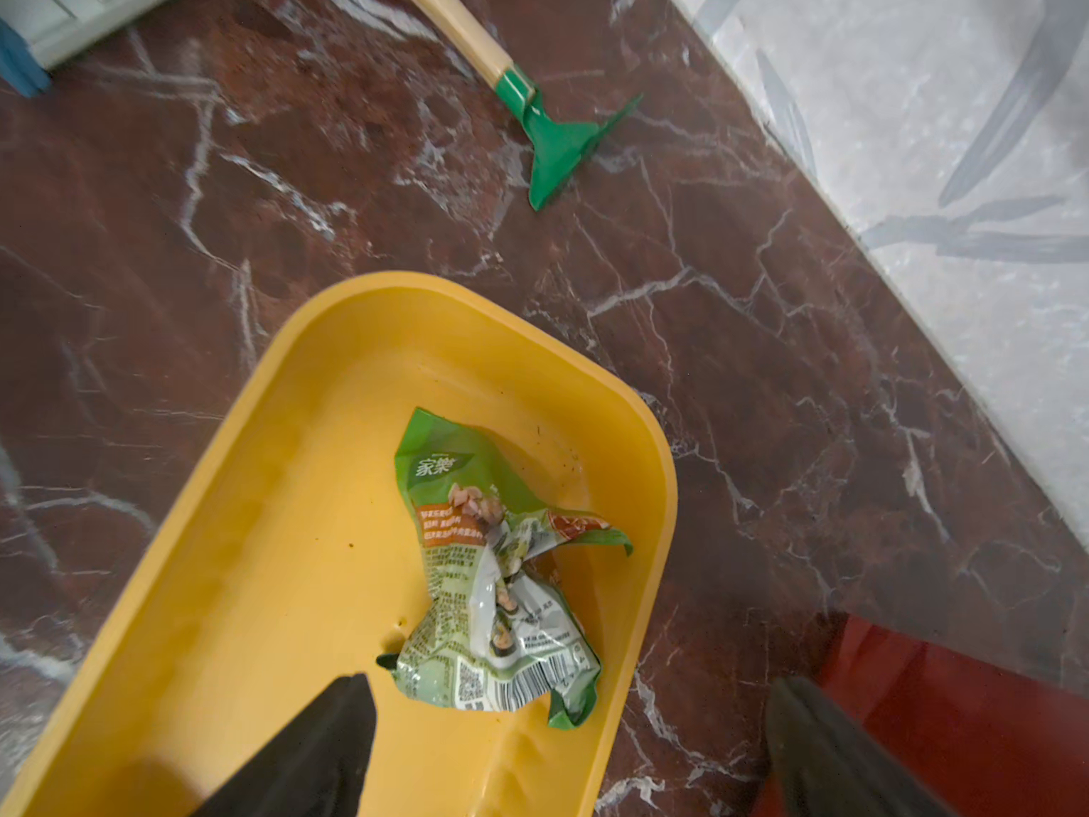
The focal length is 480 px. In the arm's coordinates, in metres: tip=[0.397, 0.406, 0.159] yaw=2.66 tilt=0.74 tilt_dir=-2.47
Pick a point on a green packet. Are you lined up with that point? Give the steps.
Green packet: pixel (495, 648)
Spot straight below the gripper: (492, 621)
Offset right in the image ≈ 0.002 m
Offset up in the image ≈ -0.009 m
Image right, in the arm's axes = (cos(yaw), sin(yaw)) = (cos(2.66), sin(2.66)) = (-0.886, 0.463)
Image up, in the arm's axes = (-sin(yaw), cos(yaw)) = (-0.463, -0.886)
Move = offset right × image right + offset up × image up = 0.002 × (-0.886, 0.463) + (-0.009) × (-0.463, -0.886) = (0.002, 0.009) m
New position = tip + move = (0.397, 0.406) + (0.002, 0.009) = (0.399, 0.415) m
Length of the move = √(0.002² + 0.009²) = 0.009 m
Lined up (within 0.02 m)? 0.009 < 0.02, so yes
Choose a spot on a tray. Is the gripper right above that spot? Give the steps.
Tray: pixel (277, 586)
Spot straight below the gripper: (492, 621)
Offset right in the image ≈ -0.078 m
Offset up in the image ≈ 0.007 m
Image right, in the arm's axes = (cos(yaw), sin(yaw)) = (cos(2.66), sin(2.66)) = (-0.886, 0.463)
Image up, in the arm's axes = (-sin(yaw), cos(yaw)) = (-0.463, -0.886)
Move = offset right × image right + offset up × image up = -0.078 × (-0.886, 0.463) + 0.007 × (-0.463, -0.886) = (0.066, -0.042) m
New position = tip + move = (0.397, 0.406) + (0.066, -0.042) = (0.463, 0.364) m
Length of the move = √(0.066² + (-0.042)²) = 0.078 m
Lined up (within 0.02 m)? 0.078 ≥ 0.02, so no
